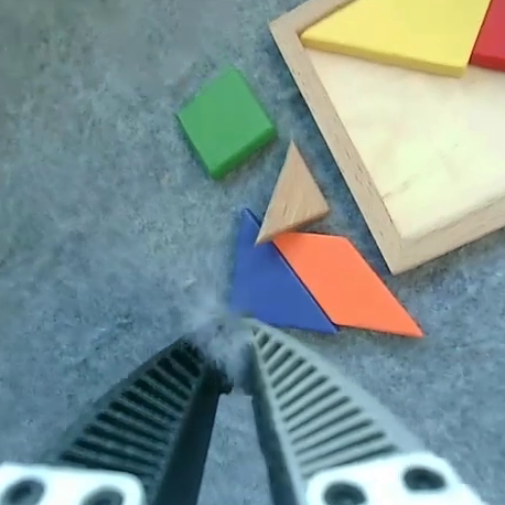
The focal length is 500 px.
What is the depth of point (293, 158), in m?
0.21
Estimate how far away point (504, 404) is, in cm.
18.4
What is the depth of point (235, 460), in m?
0.21
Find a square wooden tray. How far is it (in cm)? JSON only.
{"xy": [409, 244], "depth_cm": 19.1}
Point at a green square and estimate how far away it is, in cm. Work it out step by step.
Location: (225, 122)
Edges: (202, 88), (247, 157)
Span in the image = √((247 - 202)² + (157 - 88)²) = 82 px
Real span ≈ 3.9 cm
Distance = focal length · real span / span in the image = 500 · 3.9 / 82 = 23.8 cm
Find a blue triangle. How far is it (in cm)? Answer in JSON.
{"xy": [269, 293], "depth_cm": 20.5}
